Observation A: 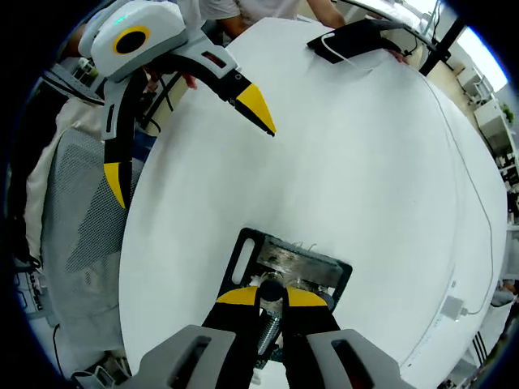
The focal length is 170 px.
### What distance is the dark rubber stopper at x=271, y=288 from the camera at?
11.5 cm

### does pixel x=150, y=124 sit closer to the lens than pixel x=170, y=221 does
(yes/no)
no

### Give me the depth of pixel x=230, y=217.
19.3 cm

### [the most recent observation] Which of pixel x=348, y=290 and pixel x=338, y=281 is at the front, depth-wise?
pixel x=338, y=281

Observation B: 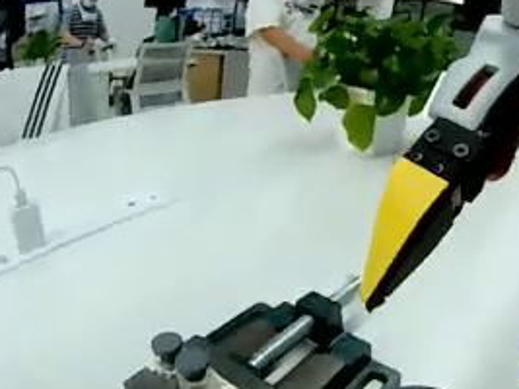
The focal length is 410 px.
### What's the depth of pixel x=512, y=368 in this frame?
24.5 cm

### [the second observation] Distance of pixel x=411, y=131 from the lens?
96.2 cm

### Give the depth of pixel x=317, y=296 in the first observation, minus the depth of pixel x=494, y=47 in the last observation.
-5.1 cm

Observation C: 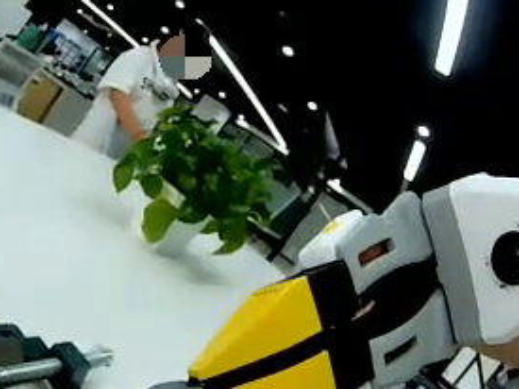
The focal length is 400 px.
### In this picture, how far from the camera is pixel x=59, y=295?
37.7 cm

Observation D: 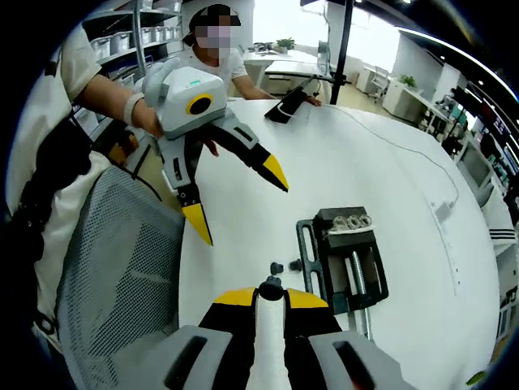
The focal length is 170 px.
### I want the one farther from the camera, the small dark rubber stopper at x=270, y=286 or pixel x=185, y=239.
pixel x=185, y=239

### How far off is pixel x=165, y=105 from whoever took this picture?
11.2 cm

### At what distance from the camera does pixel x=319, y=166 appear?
35.3 cm

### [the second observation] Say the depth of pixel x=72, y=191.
59.8 cm

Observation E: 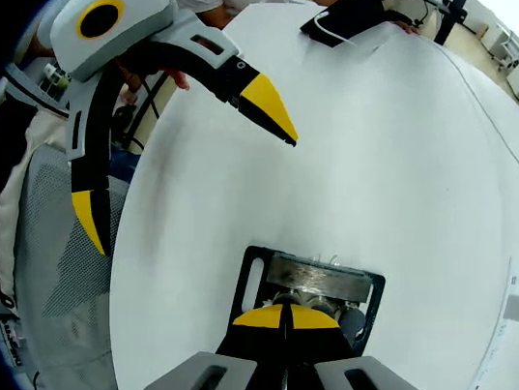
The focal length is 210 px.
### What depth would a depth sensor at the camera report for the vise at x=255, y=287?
17.9 cm

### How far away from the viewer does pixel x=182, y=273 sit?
19.6 cm

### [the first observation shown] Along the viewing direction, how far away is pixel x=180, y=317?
18.3 cm

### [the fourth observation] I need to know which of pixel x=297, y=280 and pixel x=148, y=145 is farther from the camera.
pixel x=148, y=145

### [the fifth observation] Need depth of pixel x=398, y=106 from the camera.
20.4 cm

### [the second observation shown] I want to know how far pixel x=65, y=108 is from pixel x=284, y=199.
80.3 cm

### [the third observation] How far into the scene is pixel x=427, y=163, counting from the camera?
501.8 cm

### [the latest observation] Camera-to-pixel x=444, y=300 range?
13.5 cm

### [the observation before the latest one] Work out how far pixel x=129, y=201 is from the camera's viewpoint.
18.5 cm

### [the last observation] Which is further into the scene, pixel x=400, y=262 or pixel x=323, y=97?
pixel x=323, y=97

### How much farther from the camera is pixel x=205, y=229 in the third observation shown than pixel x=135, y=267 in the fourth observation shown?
67.7 cm

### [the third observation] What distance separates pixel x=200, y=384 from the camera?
10.9 cm

